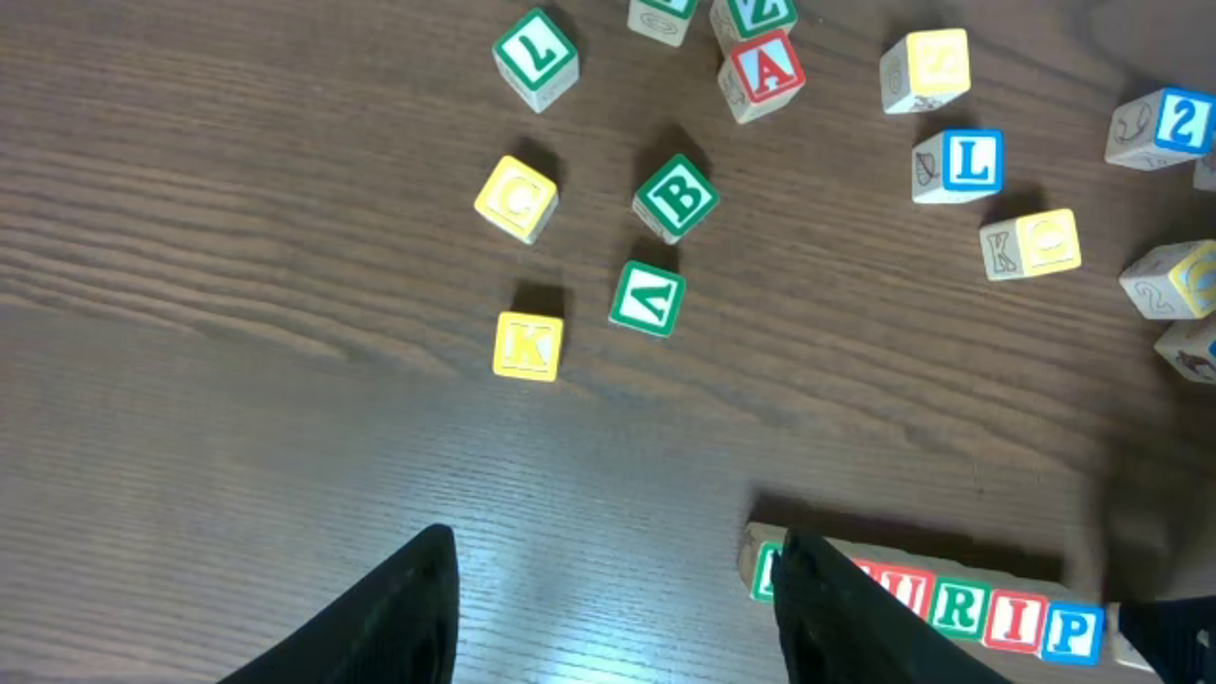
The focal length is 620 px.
Is the measured width of the yellow-topped cube at pixel (517, 200) below 7.1 centimeters? -> yes
From the camera's view, compared with the yellow-topped cube at pixel (517, 200), is the wooden cube at pixel (926, 63) right or left? -> right
If the block at pixel (534, 50) were picked up and set down at the wooden cube at pixel (926, 63), which way would it have moved across the image: left or right? -> right
In the wrist camera image, which vertical direction is the wooden cube at pixel (926, 63) from the yellow-topped cube at pixel (517, 200)? Reply with down or up. -> up
